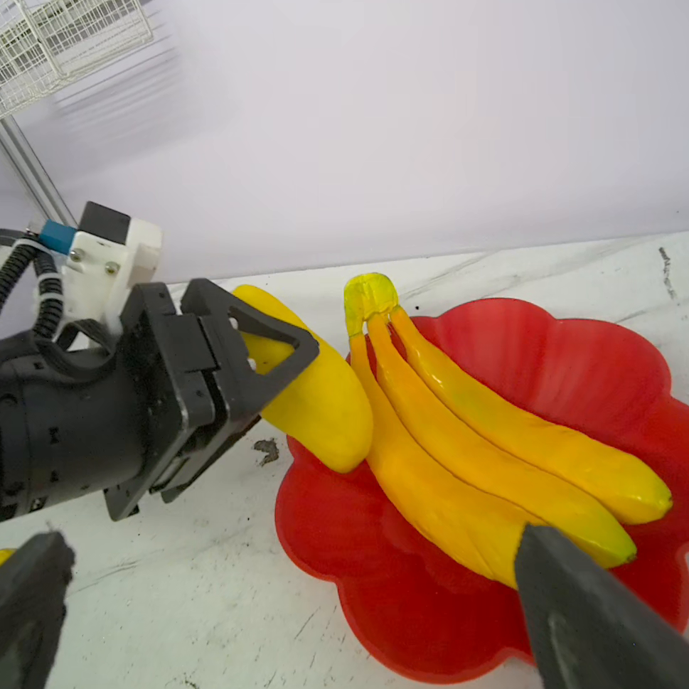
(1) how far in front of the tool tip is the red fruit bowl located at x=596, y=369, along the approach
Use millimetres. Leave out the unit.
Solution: 195
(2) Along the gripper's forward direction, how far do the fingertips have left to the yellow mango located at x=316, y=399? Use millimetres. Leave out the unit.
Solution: 150
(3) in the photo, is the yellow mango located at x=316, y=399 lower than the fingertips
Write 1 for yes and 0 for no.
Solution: 0
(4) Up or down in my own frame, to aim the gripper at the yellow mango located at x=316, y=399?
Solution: down
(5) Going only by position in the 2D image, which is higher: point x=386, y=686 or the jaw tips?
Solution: the jaw tips
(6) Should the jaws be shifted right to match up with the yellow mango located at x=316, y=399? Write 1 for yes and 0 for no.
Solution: 1
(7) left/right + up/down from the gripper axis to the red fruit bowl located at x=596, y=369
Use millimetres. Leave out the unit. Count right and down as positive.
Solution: (+209, +106)
